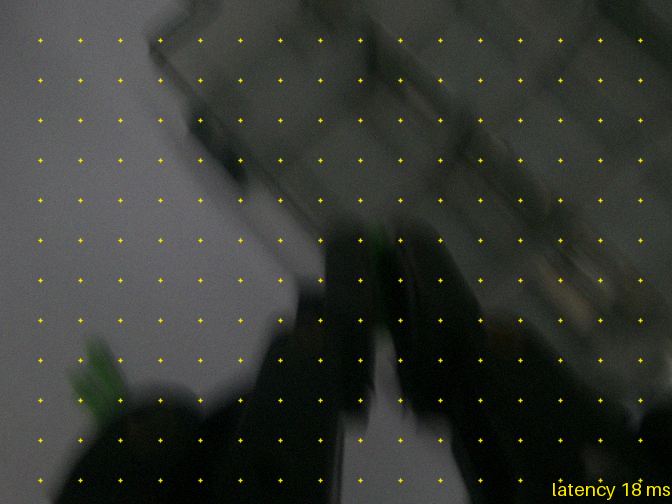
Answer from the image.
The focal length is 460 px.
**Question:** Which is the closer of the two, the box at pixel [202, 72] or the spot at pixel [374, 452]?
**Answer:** The spot at pixel [374, 452]

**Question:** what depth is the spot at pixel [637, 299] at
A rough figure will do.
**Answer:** ~145 mm

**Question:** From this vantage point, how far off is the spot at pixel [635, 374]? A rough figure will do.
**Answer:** ~139 mm

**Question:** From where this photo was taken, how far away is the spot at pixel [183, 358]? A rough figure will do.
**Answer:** ~187 mm

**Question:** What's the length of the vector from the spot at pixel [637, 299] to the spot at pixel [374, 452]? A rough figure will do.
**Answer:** ~107 mm

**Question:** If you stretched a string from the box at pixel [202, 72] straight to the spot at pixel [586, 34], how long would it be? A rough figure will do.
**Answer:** ~165 mm

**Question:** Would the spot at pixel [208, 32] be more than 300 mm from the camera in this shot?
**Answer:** No

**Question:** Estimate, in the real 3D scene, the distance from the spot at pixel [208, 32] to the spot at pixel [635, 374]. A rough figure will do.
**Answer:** ~214 mm

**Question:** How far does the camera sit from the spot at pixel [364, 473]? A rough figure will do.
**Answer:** ~174 mm

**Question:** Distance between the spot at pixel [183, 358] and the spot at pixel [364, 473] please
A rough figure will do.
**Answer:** ~85 mm

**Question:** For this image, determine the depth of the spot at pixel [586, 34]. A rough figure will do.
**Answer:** ~186 mm

